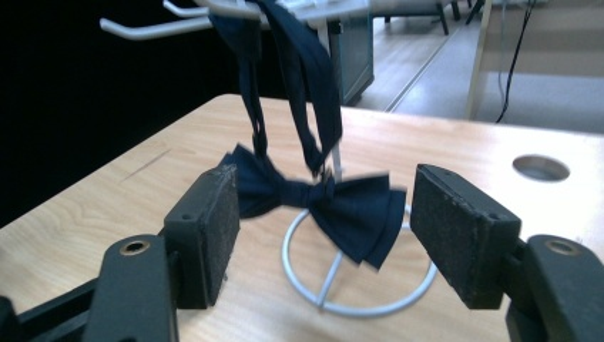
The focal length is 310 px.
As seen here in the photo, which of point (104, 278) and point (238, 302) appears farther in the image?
point (238, 302)

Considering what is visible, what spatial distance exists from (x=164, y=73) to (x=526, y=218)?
4.134 feet

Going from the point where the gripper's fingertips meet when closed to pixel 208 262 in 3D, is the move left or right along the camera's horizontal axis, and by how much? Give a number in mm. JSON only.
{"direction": "left", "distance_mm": 31}

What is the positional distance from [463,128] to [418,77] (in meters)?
1.962

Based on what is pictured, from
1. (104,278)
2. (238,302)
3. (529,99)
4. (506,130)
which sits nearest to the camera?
(104,278)

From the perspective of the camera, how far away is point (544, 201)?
290 millimetres

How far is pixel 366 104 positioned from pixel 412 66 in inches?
27.80

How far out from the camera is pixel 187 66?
1288 millimetres

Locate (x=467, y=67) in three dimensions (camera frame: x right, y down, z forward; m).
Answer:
(1.187, -0.738, 2.179)

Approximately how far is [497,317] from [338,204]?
0.151 meters

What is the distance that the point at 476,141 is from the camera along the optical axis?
38.1 cm

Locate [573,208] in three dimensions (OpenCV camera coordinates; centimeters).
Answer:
(24.8, 3.4, 27.9)

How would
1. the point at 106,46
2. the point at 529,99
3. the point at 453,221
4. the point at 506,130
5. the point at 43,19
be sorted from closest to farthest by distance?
the point at 453,221, the point at 506,130, the point at 43,19, the point at 106,46, the point at 529,99

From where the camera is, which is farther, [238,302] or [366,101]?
[366,101]

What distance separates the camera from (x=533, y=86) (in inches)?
72.30

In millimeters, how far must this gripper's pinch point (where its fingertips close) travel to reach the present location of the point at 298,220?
205

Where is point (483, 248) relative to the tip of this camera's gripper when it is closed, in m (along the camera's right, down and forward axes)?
(0.033, 0.010, -0.041)

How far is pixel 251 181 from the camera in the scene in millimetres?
187

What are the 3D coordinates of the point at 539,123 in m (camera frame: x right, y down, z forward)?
(1.195, -0.243, 1.535)

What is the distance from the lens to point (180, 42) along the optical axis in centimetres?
123.5

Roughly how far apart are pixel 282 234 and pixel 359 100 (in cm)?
183.3

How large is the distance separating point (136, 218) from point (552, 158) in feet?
1.554

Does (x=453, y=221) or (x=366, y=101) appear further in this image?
(x=366, y=101)

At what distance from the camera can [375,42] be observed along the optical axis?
3.013m

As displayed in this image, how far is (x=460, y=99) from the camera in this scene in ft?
6.017

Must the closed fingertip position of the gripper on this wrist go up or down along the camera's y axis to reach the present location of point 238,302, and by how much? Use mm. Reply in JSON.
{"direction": "down", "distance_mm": 100}

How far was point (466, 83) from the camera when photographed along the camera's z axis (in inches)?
78.00
